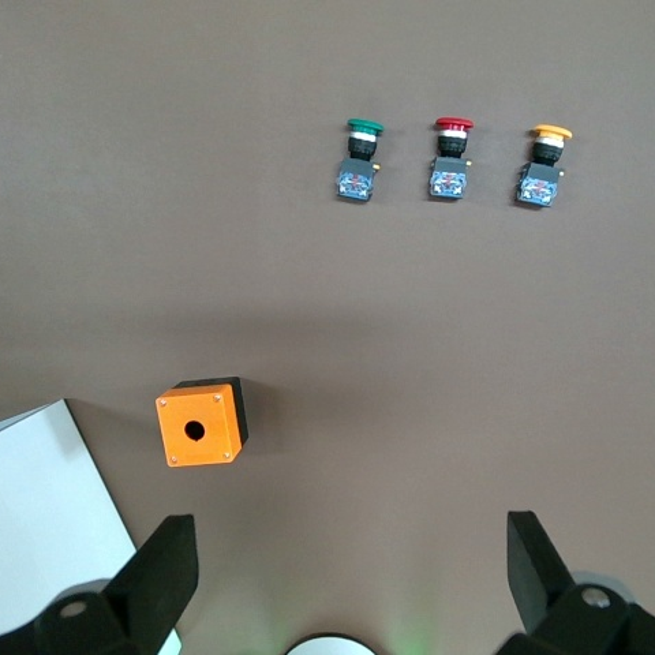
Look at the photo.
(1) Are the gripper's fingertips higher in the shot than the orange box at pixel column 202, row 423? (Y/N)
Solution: N.
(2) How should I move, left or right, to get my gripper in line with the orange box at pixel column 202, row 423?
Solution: The answer is left.
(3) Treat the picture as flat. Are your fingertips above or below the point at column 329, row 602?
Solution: In the picture, the fingertips are above the point at column 329, row 602.
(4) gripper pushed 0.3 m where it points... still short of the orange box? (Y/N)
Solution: Y
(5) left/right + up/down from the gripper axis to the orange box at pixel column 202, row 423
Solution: Move the gripper 0.179 m left and 0.084 m down.
